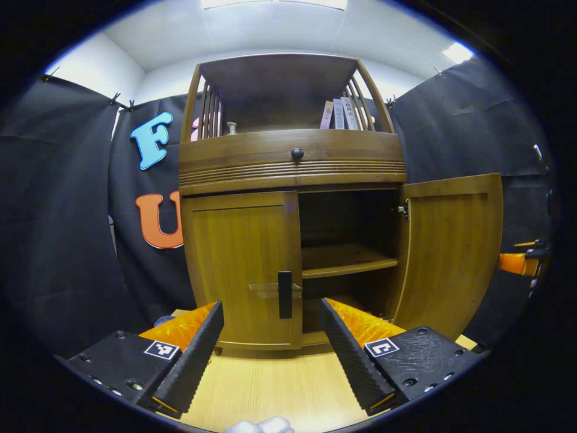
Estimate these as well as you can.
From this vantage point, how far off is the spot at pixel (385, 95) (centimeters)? 101
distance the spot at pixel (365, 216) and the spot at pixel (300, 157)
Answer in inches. 15
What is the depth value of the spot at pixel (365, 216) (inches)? 26
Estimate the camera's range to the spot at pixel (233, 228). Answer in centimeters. 40
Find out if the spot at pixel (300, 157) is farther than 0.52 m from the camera No.
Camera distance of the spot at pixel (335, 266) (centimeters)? 45
